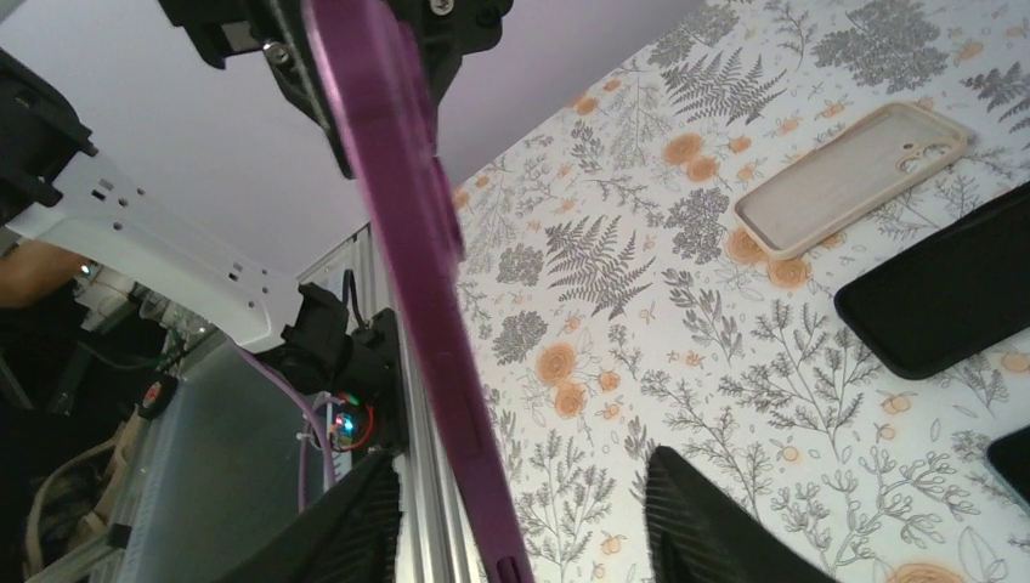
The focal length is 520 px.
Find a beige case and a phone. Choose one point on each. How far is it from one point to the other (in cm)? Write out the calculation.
Beige case: at (903, 142), depth ≈ 39.5 cm
Phone: at (938, 304), depth ≈ 32.4 cm
Gap across the image ≈ 12.6 cm
Depth gap = 39.5 − 32.4 = 7.1 cm
Distance = √(gap across the image² + depth gap²) = √(12.6² + 7.1²) = 14.5 cm
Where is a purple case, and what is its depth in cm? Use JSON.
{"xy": [362, 43], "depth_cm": 5.6}
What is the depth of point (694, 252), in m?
0.452
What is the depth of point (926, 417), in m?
0.302
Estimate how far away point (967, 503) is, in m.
0.274
